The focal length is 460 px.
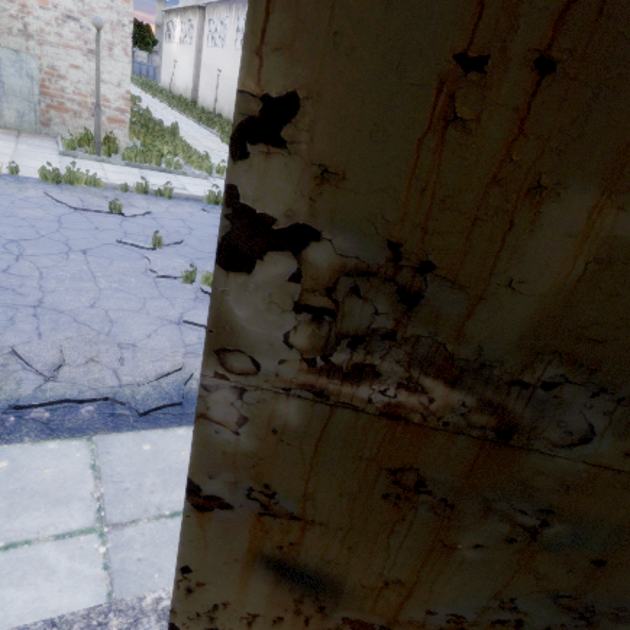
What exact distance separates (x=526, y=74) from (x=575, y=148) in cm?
22

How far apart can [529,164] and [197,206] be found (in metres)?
11.4

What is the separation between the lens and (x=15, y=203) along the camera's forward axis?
29.0ft

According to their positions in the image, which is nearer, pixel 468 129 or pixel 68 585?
pixel 468 129

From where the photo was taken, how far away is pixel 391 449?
1595 mm

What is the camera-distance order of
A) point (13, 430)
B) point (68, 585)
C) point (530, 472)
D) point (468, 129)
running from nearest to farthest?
point (468, 129), point (530, 472), point (68, 585), point (13, 430)

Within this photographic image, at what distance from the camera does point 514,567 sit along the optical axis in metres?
1.77

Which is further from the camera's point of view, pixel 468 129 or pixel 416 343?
pixel 416 343

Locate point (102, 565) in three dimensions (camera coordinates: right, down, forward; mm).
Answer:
(-1347, 1593, 2822)

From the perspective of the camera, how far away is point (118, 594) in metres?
2.67

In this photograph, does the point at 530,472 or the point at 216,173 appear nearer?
the point at 530,472

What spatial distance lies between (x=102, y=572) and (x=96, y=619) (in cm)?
31

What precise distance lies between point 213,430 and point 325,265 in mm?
721

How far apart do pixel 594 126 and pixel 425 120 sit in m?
0.42

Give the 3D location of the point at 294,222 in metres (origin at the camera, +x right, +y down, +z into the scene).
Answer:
(-0.05, -0.25, 1.33)

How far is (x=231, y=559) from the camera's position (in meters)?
1.87

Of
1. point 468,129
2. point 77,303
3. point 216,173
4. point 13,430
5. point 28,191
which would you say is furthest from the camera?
point 216,173

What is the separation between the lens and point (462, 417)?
60.0 inches

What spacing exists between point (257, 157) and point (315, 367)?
64 centimetres

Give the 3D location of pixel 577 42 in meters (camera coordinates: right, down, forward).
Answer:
(0.61, -0.62, 1.13)

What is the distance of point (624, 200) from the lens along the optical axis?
4.07 feet

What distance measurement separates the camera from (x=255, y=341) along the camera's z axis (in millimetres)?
1474

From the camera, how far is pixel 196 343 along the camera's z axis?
565cm
